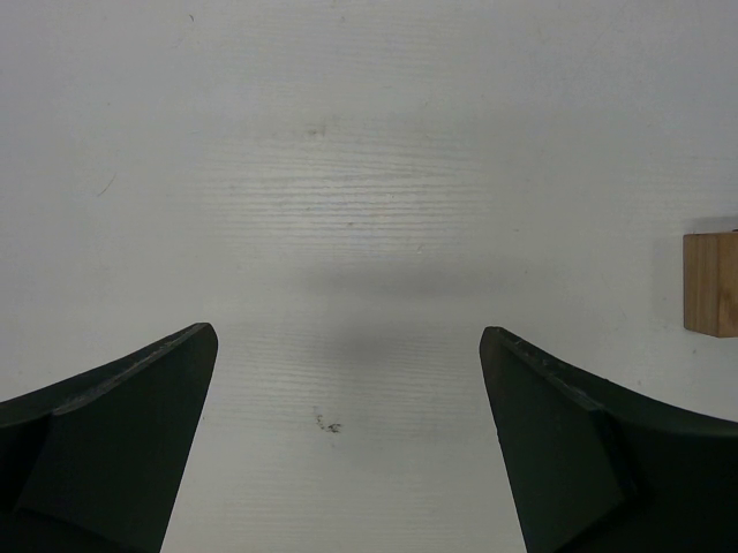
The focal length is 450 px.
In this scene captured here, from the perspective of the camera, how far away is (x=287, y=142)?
27.6 cm

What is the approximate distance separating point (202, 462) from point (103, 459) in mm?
228

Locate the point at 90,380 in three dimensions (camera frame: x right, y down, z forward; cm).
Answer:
(-5.8, 2.0, 9.4)

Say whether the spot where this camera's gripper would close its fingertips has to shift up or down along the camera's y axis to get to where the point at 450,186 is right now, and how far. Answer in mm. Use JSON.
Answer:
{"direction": "up", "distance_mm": 77}

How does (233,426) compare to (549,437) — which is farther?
(233,426)

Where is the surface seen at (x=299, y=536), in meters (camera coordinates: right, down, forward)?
(-0.043, 0.167, 0.295)

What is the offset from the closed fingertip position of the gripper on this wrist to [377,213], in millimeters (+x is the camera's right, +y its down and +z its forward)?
(13, -60, 128)

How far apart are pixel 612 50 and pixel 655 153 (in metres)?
0.07

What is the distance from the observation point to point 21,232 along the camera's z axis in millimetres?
284

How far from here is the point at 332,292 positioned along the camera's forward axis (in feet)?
0.93

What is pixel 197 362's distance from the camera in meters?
0.14

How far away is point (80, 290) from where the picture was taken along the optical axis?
286 mm

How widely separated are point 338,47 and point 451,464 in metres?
0.27

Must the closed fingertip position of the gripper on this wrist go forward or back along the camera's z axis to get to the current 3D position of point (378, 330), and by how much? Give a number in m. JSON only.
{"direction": "forward", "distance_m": 0.134}

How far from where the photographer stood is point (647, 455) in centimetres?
6.3

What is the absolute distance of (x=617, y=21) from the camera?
0.872ft

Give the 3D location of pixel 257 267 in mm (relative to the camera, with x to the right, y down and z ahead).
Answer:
(-67, -10, 282)

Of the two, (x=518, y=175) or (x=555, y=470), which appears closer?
(x=555, y=470)

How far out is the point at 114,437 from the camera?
0.298 ft

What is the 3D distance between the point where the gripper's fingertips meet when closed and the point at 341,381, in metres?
0.14

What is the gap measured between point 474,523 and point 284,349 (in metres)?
0.17

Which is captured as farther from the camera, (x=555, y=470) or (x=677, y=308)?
(x=677, y=308)

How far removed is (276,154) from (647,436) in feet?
0.84

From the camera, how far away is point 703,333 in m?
0.26

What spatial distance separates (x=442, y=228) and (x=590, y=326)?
11.2cm
